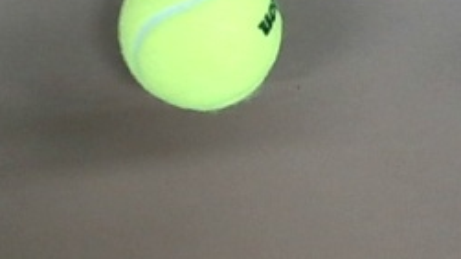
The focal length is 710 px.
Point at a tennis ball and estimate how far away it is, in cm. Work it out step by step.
Position in the image: (199, 13)
Opposite edges: (124, 3), (276, 53)
Apparent size = sqrt((276 - 124)^2 + (53 - 3)^2) = 160 px
Physical size: about 6.1 cm
Distance from the camera = focal length * physical size / apparent size = 710 * 6.1 / 160 = 27.1 cm
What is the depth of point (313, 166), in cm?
33.8
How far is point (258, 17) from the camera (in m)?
0.27
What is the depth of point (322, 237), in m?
0.35
